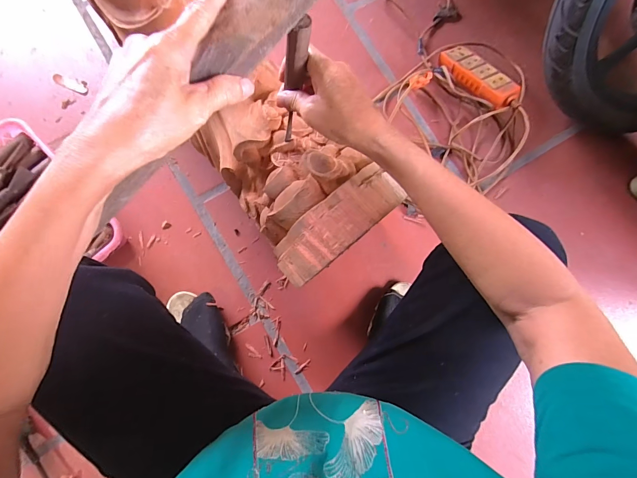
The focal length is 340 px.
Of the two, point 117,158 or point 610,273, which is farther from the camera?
point 610,273

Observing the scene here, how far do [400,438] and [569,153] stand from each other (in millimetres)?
784

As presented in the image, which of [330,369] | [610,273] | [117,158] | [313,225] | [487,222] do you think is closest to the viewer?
[117,158]

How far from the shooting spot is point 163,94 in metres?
0.224

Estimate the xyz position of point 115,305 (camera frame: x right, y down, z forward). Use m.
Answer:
(-0.195, 0.064, 0.324)

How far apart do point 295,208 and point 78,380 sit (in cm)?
28.2

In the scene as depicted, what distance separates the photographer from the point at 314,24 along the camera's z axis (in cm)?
77.4

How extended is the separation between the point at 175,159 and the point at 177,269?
0.767ft

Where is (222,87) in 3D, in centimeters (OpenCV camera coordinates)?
(-7.4, -11.6, 25.7)

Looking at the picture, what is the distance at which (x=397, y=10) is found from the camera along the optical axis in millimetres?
781

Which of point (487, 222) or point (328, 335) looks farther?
point (328, 335)

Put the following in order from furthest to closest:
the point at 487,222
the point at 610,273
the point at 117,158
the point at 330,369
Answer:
1. the point at 610,273
2. the point at 330,369
3. the point at 487,222
4. the point at 117,158

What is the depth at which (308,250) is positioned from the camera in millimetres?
412

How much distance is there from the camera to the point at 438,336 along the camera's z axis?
0.379m

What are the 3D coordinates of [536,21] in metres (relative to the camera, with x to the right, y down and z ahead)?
(0.506, -0.503, 0.779)

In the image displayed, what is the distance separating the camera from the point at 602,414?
20.2 centimetres

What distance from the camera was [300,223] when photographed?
42.1 cm

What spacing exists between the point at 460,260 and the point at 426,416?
211mm

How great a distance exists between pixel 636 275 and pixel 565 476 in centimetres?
78.2

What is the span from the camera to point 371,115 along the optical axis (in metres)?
0.317

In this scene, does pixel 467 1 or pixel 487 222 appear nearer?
pixel 487 222

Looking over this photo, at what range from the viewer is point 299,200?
421mm

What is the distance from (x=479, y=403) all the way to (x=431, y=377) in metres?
0.067
